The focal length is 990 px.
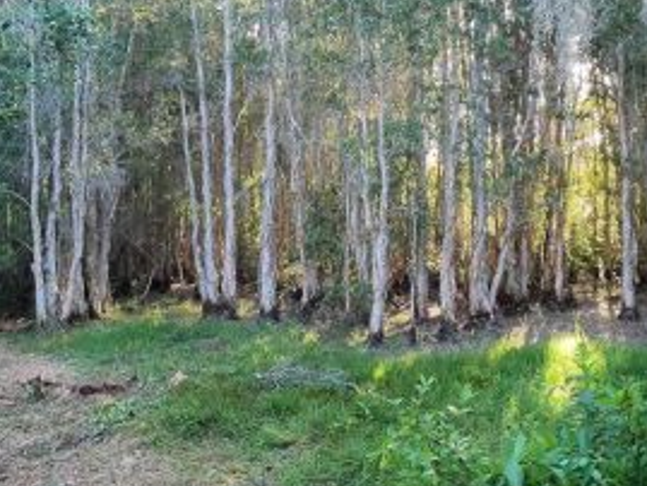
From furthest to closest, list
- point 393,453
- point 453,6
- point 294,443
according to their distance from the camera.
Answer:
point 453,6 > point 294,443 > point 393,453

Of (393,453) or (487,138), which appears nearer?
(393,453)

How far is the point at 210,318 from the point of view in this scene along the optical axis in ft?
59.6

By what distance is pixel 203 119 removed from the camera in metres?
19.6

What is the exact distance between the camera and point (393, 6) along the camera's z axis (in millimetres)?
15704

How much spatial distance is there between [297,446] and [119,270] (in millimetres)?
18749

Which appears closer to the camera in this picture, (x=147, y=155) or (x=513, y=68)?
(x=513, y=68)

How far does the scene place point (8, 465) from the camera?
255 inches

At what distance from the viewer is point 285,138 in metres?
22.2

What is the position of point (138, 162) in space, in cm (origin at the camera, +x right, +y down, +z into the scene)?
(-422, -183, 2235)

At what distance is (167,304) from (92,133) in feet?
15.2

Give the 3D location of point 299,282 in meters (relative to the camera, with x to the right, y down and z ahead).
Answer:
(-0.55, 0.88, 21.93)

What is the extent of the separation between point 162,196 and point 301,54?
640 cm

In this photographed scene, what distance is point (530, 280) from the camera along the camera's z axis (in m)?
21.0

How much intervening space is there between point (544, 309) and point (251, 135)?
838 centimetres

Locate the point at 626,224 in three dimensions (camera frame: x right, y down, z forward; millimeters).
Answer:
(5284, -313, 17775)

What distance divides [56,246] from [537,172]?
952 cm

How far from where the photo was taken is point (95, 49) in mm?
17322

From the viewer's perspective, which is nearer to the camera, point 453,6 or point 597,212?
point 453,6

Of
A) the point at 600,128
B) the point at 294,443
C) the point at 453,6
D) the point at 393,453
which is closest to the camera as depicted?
the point at 393,453

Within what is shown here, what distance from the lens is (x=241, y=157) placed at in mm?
24007

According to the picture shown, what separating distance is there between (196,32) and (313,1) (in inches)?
97.3

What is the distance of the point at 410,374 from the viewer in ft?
26.3
